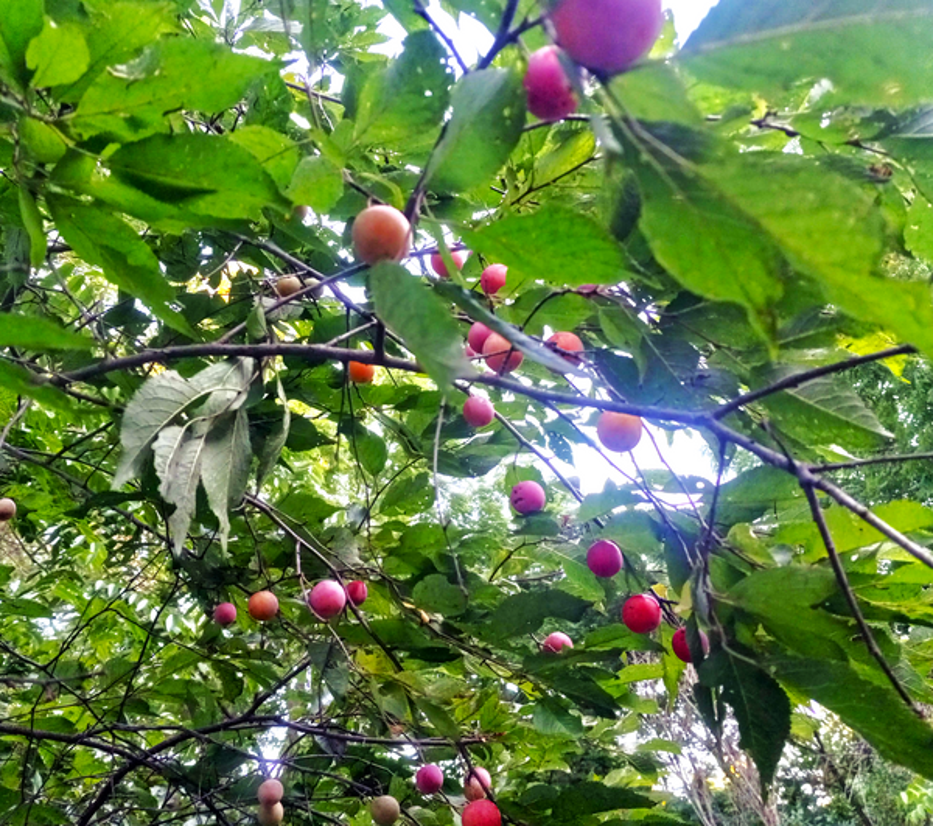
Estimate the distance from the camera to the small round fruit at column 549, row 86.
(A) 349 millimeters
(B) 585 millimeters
A
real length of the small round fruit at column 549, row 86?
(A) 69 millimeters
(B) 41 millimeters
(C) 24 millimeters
C
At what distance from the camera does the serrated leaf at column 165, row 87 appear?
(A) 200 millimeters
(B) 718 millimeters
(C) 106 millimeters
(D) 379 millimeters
D
